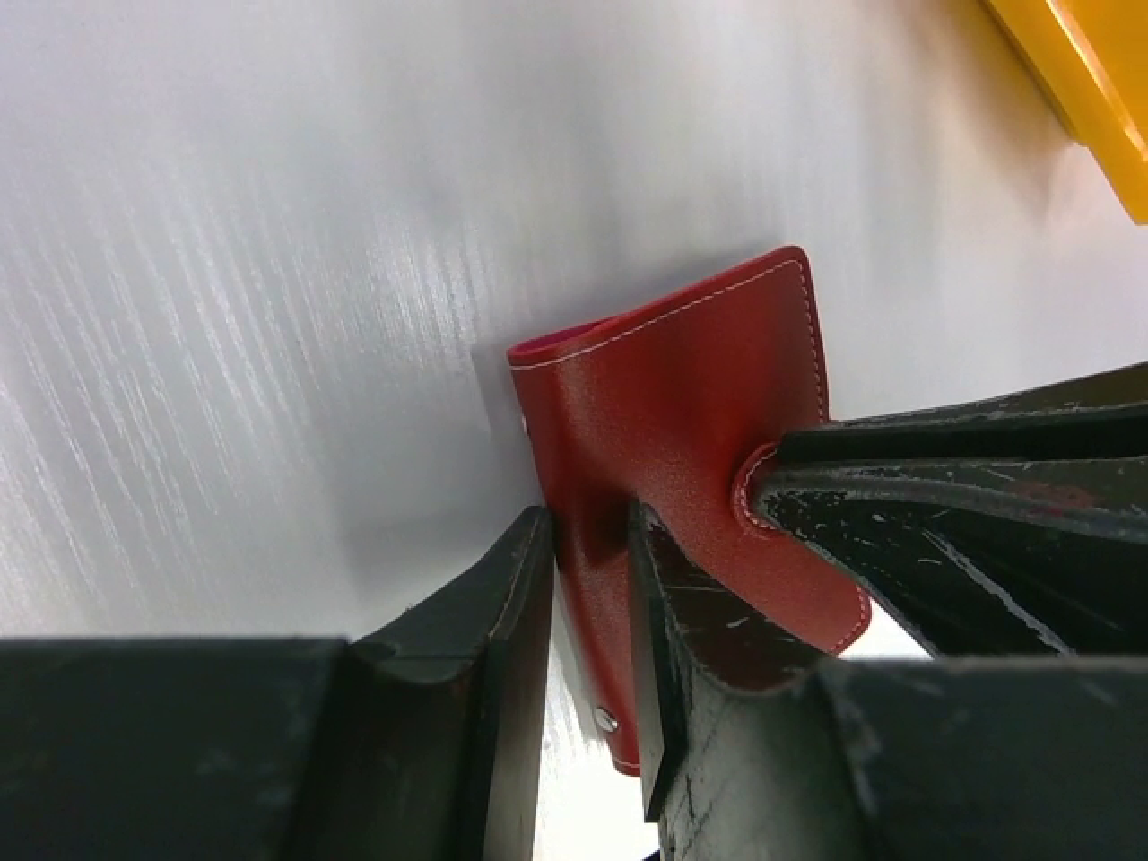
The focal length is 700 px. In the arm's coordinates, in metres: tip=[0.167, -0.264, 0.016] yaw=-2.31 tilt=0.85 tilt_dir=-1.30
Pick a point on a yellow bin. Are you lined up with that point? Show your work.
Yellow bin: at (1086, 45)
Where the gripper would land if lowered vertically: (587, 521)
Error right in the picture ≈ 0.129 m
Error up in the picture ≈ 0.107 m
Picture right, in the arm's axes = (cos(yaw), sin(yaw)) = (cos(-2.31), sin(-2.31)) = (-0.674, -0.739)
Picture up, in the arm's axes = (-sin(yaw), cos(yaw)) = (0.739, -0.674)
Move = error right * picture right + error up * picture up = 0.129 * (-0.674, -0.739) + 0.107 * (0.739, -0.674) = (-0.008, -0.167) m
New position = tip + move = (0.167, -0.264) + (-0.008, -0.167) = (0.159, -0.431) m
Distance to move = sqrt((-0.008)^2 + (-0.167)^2) = 0.167 m
Lined up (within 0.02 m)? 0.167 >= 0.02, so no
